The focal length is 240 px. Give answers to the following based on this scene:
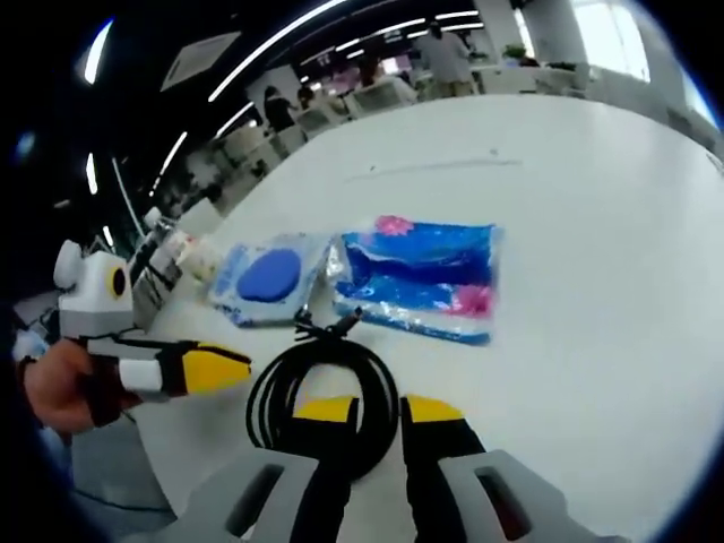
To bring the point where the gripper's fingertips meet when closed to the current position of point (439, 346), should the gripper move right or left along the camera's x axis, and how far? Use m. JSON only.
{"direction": "right", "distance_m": 0.033}

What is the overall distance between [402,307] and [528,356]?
96 millimetres

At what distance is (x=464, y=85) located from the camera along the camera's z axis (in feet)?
5.59

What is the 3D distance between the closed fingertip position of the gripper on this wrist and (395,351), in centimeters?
3.5

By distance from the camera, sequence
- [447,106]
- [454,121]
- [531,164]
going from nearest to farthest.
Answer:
[531,164]
[454,121]
[447,106]

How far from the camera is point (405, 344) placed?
0.531ft

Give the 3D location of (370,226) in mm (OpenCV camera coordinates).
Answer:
(-2, -63, 266)

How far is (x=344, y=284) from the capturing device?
0.661 feet

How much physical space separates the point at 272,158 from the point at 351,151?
3508mm

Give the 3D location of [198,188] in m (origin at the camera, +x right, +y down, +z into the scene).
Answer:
(-3.265, -1.783, 3.396)

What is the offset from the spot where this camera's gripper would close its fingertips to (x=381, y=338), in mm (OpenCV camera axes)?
(-4, -15, 44)

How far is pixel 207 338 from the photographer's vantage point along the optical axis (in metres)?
0.26

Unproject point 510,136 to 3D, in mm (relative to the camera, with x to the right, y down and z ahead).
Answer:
(234, -249, 301)

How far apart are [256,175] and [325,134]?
3.47m

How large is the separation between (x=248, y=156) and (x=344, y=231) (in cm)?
416.2

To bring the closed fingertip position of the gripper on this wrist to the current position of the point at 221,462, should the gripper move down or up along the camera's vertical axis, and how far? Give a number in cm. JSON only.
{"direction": "down", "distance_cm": 11.1}

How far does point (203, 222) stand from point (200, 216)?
5.5 cm

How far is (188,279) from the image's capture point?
1.469 ft

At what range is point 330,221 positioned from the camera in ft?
1.02

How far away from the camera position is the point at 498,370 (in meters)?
0.12

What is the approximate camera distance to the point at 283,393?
0.16 meters

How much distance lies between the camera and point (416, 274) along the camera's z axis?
177 millimetres

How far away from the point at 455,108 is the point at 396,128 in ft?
0.63

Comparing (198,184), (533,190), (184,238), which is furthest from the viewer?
(198,184)

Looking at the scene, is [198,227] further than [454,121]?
Yes

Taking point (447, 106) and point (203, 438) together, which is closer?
point (203, 438)

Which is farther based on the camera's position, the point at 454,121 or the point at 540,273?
the point at 454,121
